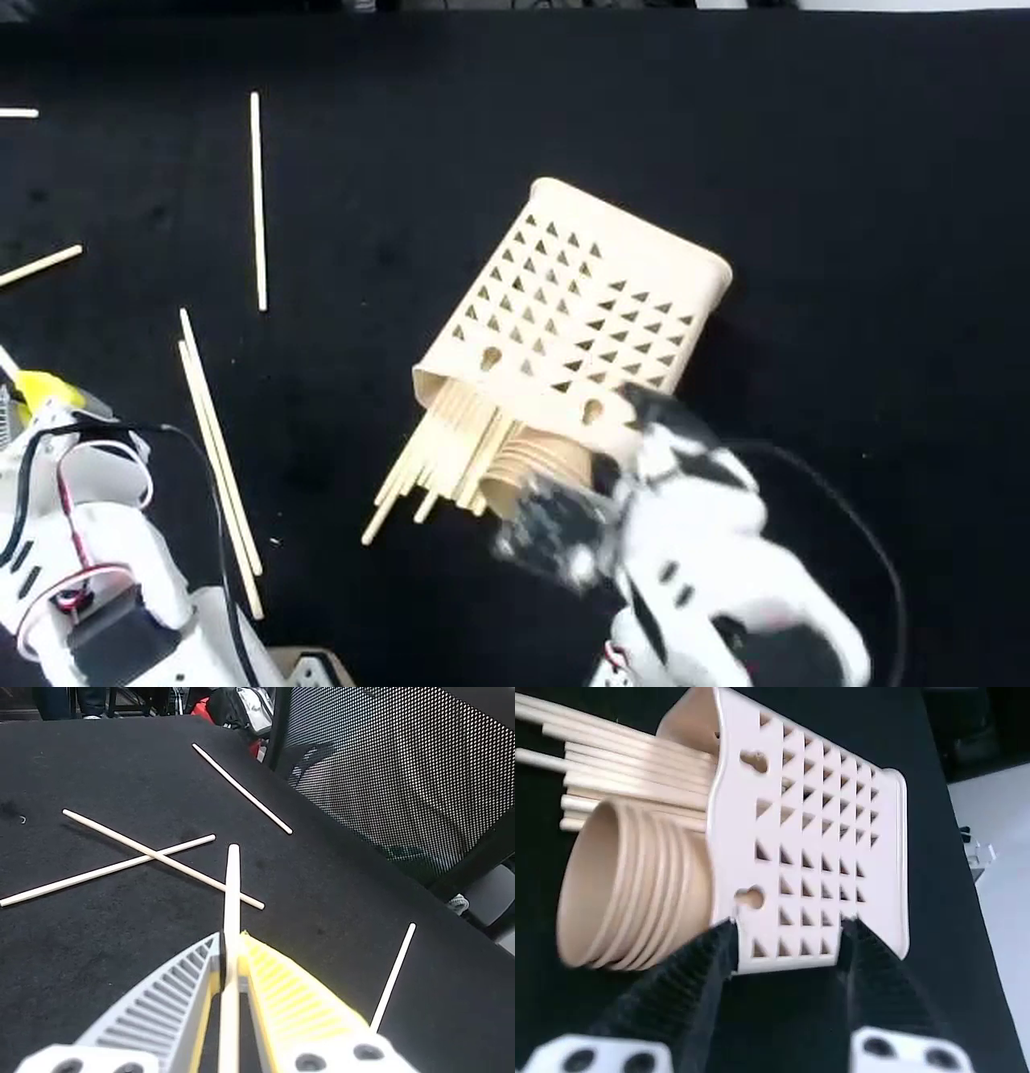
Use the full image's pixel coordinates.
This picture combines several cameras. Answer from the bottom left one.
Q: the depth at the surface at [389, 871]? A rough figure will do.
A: Approx. 46 cm
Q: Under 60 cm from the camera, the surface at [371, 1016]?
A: Yes
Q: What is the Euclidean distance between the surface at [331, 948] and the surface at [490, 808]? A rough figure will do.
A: Approx. 29 cm
